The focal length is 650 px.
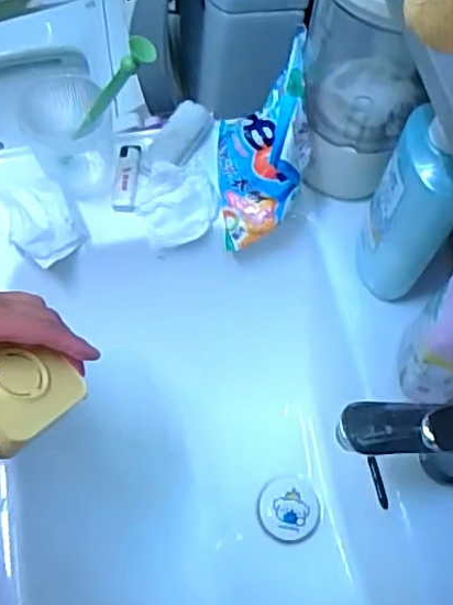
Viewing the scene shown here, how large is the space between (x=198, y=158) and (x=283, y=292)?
170mm

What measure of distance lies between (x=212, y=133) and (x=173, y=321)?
0.21 metres

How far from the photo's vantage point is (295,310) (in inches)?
27.43

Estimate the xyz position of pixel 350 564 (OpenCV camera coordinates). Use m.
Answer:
(0.126, 0.268, 0.660)

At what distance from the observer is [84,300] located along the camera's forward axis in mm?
678

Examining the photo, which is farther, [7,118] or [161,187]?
[7,118]

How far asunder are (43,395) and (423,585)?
0.43 m

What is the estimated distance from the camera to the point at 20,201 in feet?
2.13

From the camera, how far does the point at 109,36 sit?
1.25 meters

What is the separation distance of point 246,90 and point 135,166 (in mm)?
400

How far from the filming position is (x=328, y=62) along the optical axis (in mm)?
594

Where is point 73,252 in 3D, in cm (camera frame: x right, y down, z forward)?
(-15.4, -5.0, 65.7)

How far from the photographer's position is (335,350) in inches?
27.51

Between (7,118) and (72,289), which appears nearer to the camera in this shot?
(72,289)

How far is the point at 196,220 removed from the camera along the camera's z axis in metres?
0.66

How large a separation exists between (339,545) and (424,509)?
3.75 inches

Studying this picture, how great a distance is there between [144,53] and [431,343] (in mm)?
338

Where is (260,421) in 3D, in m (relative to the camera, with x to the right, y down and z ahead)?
(0.037, 0.130, 0.707)

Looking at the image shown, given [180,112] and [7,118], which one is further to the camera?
[7,118]

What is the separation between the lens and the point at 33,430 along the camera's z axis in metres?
0.43

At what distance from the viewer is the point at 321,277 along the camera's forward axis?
685 millimetres
